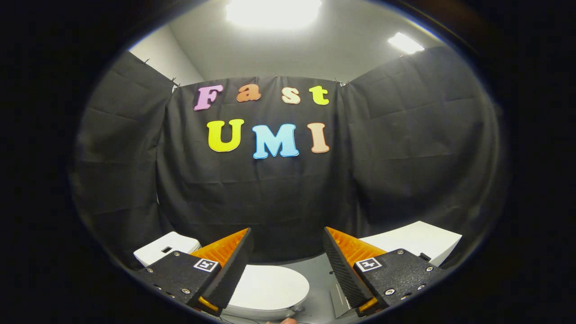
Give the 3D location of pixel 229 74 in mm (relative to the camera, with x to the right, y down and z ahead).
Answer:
(-1443, -2466, 2496)

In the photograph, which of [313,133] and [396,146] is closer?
[396,146]

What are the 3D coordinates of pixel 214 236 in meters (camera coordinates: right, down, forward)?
(-0.620, 0.634, 0.946)

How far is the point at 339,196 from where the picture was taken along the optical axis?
1.19 m

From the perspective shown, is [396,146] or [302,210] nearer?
[396,146]

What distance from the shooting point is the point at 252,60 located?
7.095 ft

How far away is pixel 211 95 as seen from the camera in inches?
45.91

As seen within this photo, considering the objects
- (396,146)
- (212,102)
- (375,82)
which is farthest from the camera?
(212,102)

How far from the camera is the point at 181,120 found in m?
1.03

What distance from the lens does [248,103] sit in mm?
1217

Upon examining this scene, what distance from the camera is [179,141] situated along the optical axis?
999 millimetres

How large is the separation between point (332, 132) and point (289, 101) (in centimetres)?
53.0

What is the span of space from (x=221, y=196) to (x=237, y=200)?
0.436 ft

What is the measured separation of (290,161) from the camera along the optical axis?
3.754ft

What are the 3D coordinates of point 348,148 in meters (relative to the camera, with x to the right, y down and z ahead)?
(0.493, -0.193, 1.204)

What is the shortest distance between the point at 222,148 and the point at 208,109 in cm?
51.3

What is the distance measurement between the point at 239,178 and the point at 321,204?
690 millimetres

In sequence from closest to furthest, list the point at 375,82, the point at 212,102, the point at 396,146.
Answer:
1. the point at 396,146
2. the point at 375,82
3. the point at 212,102

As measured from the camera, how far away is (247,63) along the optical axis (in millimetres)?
2239

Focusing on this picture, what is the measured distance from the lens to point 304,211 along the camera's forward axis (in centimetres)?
111.5

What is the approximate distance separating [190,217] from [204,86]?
4.932ft

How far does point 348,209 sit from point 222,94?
1732 mm
